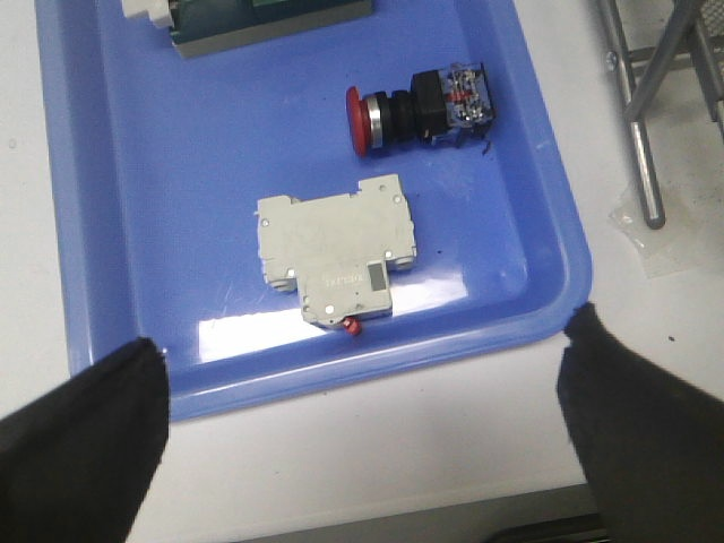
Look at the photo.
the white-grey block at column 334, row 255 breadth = 7.6cm.
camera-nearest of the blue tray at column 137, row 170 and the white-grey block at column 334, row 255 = The white-grey block.
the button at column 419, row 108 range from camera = 29.1cm.
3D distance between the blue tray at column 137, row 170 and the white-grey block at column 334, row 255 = 13.8cm.
